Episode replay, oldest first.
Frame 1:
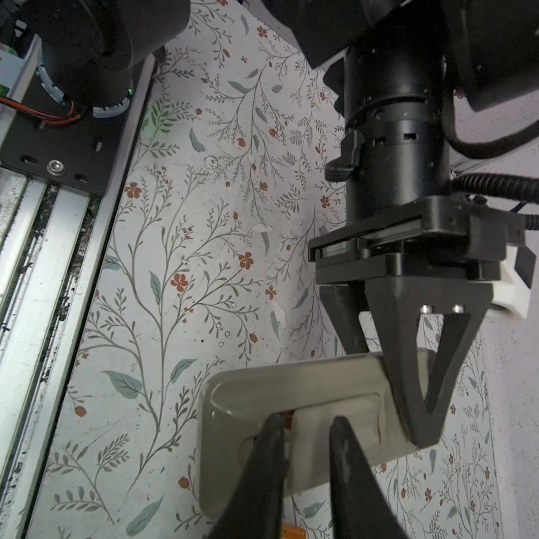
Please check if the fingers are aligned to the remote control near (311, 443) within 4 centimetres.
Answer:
yes
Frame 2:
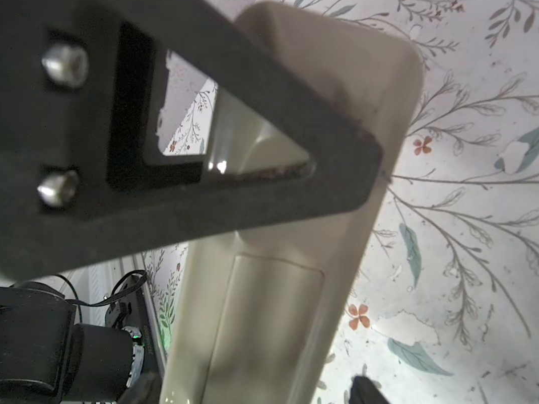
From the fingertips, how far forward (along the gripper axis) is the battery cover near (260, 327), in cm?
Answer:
roughly 0.6 centimetres
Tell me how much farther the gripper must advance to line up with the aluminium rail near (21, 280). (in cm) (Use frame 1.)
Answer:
roughly 13.8 centimetres
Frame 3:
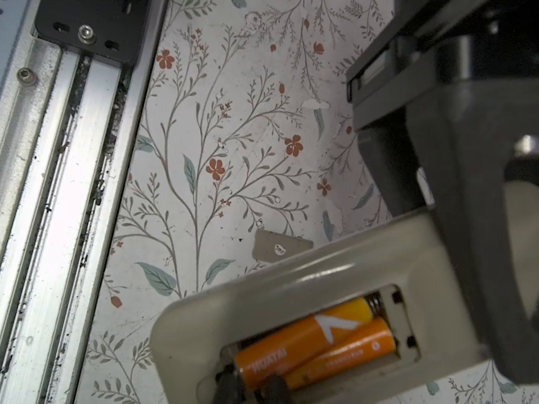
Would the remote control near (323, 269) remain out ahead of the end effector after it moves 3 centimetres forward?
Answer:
no
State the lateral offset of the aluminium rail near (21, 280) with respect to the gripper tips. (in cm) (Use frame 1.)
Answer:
left: 21.5 centimetres
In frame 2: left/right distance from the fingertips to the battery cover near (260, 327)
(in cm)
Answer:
right: 0.3 centimetres
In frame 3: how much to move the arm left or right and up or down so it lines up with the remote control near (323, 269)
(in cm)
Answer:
right: 2.2 centimetres / up: 2.5 centimetres
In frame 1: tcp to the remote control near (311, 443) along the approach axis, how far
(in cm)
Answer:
roughly 1.5 centimetres
